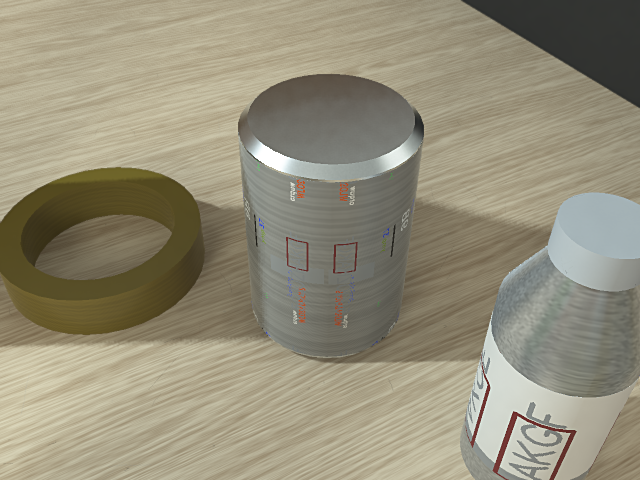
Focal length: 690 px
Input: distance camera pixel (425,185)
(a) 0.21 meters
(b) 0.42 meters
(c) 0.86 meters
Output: (b)
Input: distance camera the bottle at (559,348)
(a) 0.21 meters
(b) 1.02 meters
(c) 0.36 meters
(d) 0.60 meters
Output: (a)
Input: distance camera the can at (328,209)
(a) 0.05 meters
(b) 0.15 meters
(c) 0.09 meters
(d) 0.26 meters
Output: (d)
